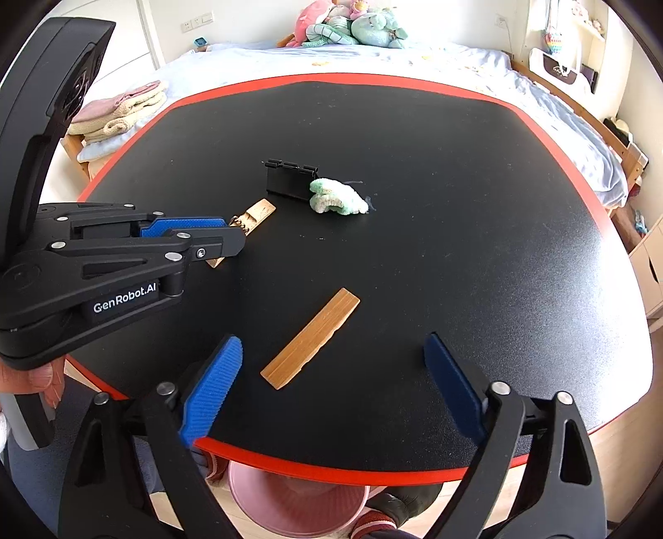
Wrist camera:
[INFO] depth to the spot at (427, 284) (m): 0.13
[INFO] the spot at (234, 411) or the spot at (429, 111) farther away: spot at (429, 111)
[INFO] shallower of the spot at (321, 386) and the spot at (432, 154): spot at (321, 386)
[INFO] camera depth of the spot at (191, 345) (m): 0.12
